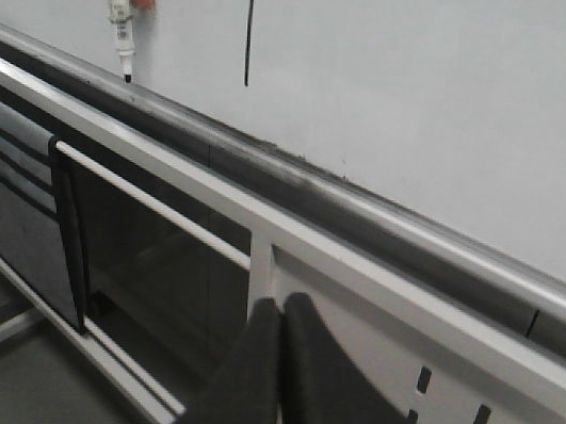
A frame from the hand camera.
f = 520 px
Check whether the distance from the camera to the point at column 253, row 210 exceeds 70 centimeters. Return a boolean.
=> False
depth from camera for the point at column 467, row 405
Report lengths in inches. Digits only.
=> 13.0
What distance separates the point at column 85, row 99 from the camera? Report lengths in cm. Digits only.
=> 50.1
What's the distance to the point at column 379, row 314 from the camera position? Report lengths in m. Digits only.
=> 0.349
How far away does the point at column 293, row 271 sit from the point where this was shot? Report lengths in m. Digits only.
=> 0.388
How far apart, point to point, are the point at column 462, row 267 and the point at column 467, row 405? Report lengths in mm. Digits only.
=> 105
